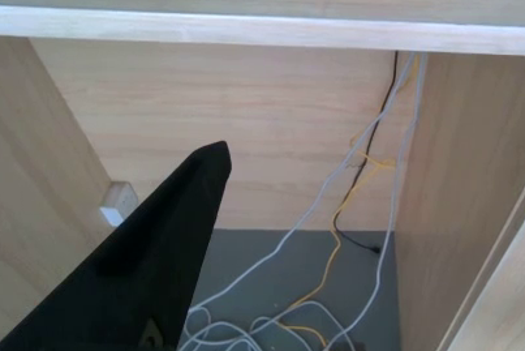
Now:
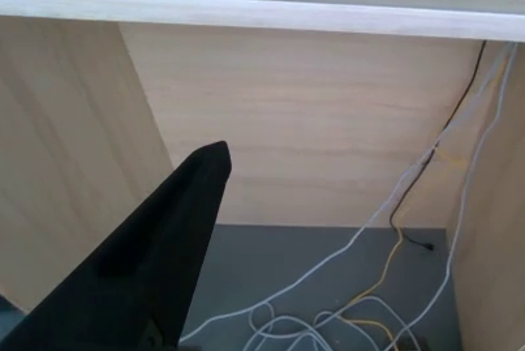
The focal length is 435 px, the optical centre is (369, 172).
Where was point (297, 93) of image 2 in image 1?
[218, 95]
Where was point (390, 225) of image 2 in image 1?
[332, 227]
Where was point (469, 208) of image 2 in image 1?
[405, 211]
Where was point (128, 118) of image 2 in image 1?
[38, 122]
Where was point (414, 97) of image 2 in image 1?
[338, 98]
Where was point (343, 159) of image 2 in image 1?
[276, 162]
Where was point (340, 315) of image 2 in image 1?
[278, 320]
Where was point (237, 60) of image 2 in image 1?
[150, 62]
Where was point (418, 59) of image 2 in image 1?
[335, 59]
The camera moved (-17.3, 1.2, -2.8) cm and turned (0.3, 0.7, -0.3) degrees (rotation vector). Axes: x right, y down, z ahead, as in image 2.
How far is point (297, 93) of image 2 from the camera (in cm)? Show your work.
Same point in image 1: (218, 95)
Lens distortion: small
Without the rotation = (218, 95) rotated by (-0.3, -0.7, 0.3) degrees = (213, 96)
Disparity in x = 213 - 297 = -84 px
Pixels from centre = 213 - 369 = -156 px
Depth = (focal length · move right - pixels from centre · move ahead) / disparity = (435 · (-17.3) - (-156) · (-2.8)) / (-84) = (-7525.5 - 436.8) / (-84) = -7962.3 / (-84) = 94.8 cm
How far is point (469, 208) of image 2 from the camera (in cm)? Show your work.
Same point in image 1: (405, 211)
Lens distortion: small
Without the rotation = (405, 211) rotated by (-0.3, -0.7, 0.3) degrees = (399, 213)
Disparity in x = 399 - 469 = -70 px
Pixels from centre = 399 - 369 = 30 px
Depth = (focal length · move right - pixels from centre · move ahead) / disparity = (435 · (-17.3) - 30 · (-2.8)) / (-70) = (-7525.5 - (-84)) / (-70) = -7441.5 / (-70) = 106.3 cm
